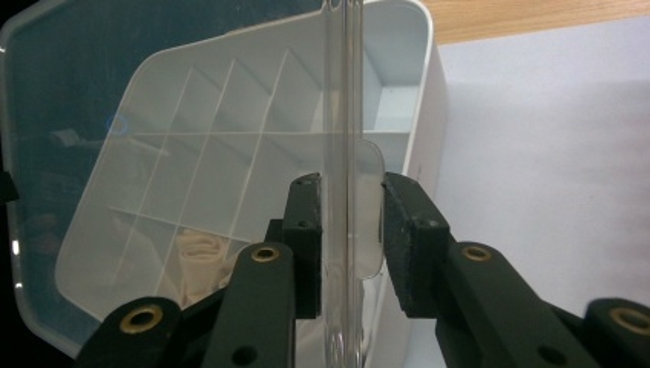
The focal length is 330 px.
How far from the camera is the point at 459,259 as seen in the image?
0.070 metres

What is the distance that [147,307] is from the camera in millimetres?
61

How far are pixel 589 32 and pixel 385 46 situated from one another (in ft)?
0.420

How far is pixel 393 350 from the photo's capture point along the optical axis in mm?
173

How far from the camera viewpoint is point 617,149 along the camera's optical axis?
18.3 cm

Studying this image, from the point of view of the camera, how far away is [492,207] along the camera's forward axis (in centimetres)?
20.6

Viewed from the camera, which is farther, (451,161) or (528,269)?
(451,161)

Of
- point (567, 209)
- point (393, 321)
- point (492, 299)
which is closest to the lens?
point (492, 299)

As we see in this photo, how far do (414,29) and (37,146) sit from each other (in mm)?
300

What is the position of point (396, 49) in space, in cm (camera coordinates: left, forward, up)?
(-5.0, 22.9, 9.2)

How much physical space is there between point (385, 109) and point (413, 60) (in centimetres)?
4.3

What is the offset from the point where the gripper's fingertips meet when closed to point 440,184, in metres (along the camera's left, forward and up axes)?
(-0.070, 0.114, 0.006)

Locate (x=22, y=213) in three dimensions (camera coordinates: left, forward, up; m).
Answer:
(0.254, 0.279, -0.026)

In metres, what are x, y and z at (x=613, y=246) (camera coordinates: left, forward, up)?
(-0.150, 0.171, -0.032)

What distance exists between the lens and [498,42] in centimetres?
24.0

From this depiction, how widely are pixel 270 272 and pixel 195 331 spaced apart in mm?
19

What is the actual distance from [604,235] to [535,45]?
0.433 ft

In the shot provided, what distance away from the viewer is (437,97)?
0.200m

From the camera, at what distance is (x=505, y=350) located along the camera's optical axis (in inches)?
1.91

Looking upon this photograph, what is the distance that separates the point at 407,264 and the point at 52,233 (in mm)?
322

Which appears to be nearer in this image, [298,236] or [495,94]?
[298,236]

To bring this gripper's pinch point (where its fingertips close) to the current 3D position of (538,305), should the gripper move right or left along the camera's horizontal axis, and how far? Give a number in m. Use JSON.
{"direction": "right", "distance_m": 0.028}

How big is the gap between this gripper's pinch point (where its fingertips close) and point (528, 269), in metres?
0.135

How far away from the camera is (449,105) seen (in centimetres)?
24.2

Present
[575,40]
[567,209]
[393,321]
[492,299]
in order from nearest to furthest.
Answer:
[492,299]
[393,321]
[567,209]
[575,40]

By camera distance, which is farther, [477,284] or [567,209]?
[567,209]

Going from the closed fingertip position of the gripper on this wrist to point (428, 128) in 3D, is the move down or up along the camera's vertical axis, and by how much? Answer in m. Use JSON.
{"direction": "up", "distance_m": 0.038}
